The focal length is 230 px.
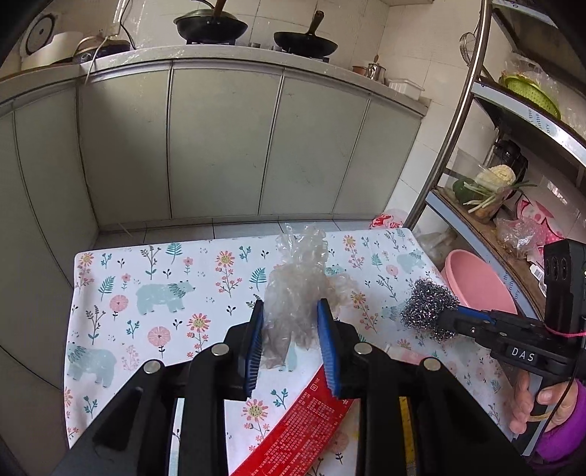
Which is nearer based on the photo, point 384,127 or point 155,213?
point 155,213

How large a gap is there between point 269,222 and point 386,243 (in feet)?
2.724

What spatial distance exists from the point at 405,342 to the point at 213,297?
0.722 ft

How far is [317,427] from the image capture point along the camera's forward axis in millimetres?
122

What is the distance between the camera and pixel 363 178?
1.119m

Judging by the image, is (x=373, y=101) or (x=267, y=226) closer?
(x=373, y=101)

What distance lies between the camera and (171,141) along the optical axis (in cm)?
70.3

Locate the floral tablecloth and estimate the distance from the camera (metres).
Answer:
(153, 294), 0.199 metres

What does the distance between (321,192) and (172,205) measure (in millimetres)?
692

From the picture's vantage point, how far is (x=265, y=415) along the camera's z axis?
141 mm

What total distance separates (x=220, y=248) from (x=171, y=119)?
68.0cm

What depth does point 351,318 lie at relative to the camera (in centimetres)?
23.7

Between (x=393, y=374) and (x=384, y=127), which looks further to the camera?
(x=384, y=127)

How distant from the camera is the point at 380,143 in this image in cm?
100.0

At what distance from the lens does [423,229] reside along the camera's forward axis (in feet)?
3.492

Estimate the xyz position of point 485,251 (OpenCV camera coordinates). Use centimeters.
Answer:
(50.2, 2.7, 44.2)

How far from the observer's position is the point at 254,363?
7.7 cm

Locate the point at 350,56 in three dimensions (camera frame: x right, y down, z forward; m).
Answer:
(0.373, -1.199, 1.116)

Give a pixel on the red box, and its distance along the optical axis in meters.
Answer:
(298, 432), 0.117 meters
